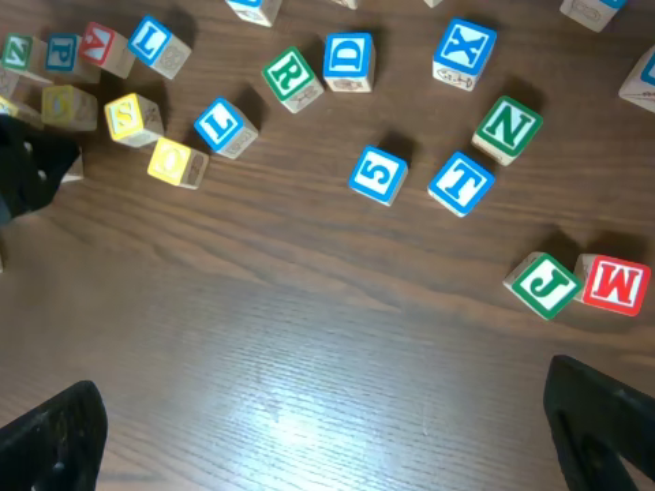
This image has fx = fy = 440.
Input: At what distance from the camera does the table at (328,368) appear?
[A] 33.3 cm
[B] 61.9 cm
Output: A
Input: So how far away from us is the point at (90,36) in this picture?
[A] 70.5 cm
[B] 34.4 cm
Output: B
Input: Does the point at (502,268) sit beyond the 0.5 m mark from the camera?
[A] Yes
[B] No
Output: B
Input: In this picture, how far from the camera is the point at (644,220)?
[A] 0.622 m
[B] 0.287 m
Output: B
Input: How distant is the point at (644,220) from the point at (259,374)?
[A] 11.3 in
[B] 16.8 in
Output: A
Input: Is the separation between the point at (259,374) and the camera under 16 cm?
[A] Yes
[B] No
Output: B
